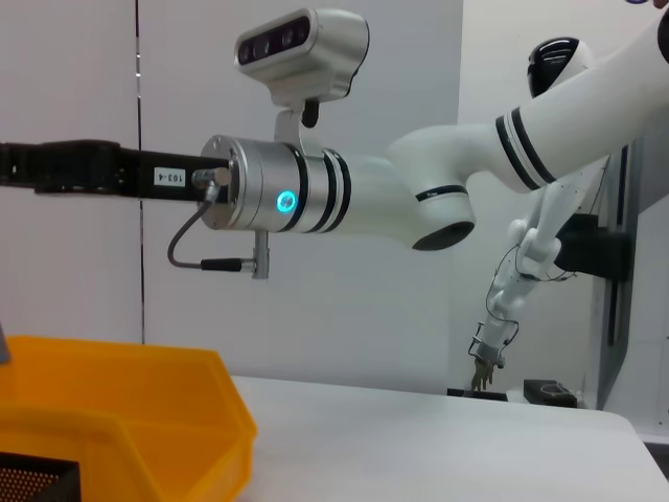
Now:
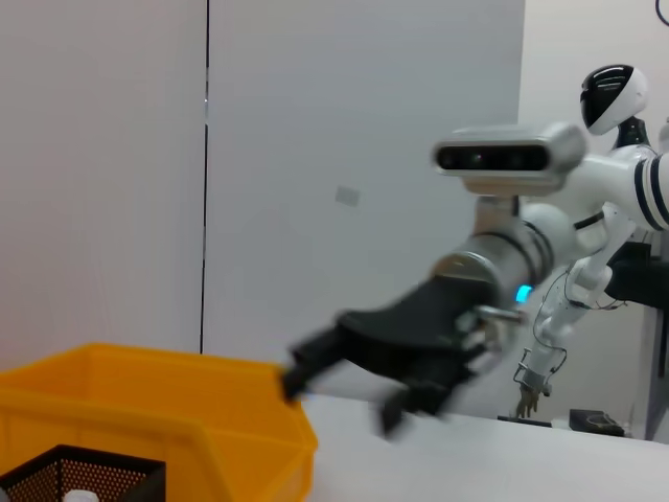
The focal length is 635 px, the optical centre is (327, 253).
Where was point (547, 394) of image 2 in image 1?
[501, 366]
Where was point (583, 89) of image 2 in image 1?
[530, 62]
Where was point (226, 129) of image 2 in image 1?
[159, 105]
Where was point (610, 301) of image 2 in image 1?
[560, 273]
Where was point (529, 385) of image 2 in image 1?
[483, 358]
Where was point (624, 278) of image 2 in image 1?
[572, 249]
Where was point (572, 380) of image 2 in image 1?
[525, 351]
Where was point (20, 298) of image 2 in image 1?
out of view
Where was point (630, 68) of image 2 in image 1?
[576, 41]
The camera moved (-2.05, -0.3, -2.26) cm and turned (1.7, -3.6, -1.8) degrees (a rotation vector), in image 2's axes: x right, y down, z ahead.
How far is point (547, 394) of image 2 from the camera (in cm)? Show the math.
Same point in image 1: (501, 366)
Lens distortion: small
Without the rotation = (501, 366) rotated by (-1.7, 3.6, 1.8) degrees = (542, 394)
Disparity in x = 542 - 547 = -5 px, too small to triangulate
Depth: about 197.6 cm
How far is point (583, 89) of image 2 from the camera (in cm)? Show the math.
Same point in image 1: (530, 62)
Lens distortion: small
Without the rotation = (530, 62) rotated by (-1.7, 3.6, 1.8) degrees = (579, 85)
Disparity in x = 579 - 583 = -4 px, too small to triangulate
Depth: about 194.1 cm
